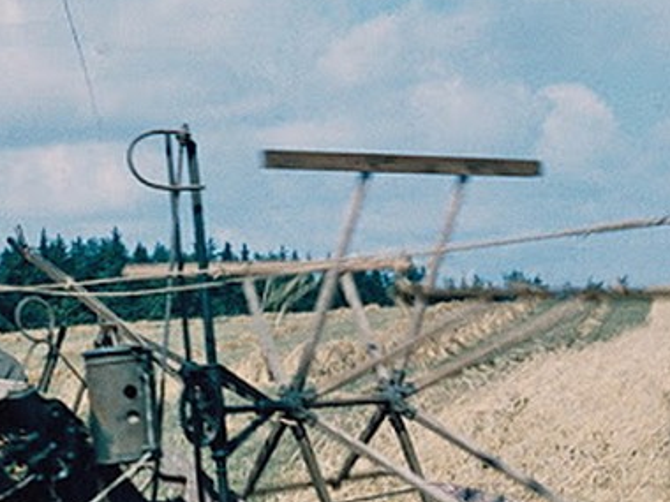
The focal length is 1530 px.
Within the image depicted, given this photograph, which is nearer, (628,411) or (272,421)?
(272,421)

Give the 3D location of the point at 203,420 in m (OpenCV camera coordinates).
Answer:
(-0.46, 0.59, 5.33)

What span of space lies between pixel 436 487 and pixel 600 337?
52.2 feet

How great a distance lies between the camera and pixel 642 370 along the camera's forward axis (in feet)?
44.5

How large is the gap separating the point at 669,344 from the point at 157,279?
11.0 metres

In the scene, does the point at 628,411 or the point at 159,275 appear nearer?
the point at 159,275

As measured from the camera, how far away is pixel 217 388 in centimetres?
525

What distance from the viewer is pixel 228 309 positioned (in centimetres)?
4284

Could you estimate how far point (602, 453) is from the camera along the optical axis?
11.0m

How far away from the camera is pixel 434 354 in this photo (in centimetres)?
1767

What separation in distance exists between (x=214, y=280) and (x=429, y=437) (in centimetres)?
730

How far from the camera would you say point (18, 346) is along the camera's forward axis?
102 ft

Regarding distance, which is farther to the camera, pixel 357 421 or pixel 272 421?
pixel 357 421

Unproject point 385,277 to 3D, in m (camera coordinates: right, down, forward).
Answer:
(0.20, 0.11, 6.08)

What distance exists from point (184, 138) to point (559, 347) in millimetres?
15477

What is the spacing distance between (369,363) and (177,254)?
0.79 m

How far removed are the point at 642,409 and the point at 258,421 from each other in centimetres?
696

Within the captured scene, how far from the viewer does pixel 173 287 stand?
5.06 meters

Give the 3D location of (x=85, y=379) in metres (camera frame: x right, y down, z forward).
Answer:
(-0.92, 0.47, 5.61)

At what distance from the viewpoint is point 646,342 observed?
17.1 m

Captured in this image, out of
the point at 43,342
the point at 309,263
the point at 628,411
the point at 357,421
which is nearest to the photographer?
the point at 309,263

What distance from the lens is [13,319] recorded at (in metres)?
6.13

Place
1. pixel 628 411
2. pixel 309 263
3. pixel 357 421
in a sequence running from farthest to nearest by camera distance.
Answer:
1. pixel 357 421
2. pixel 628 411
3. pixel 309 263
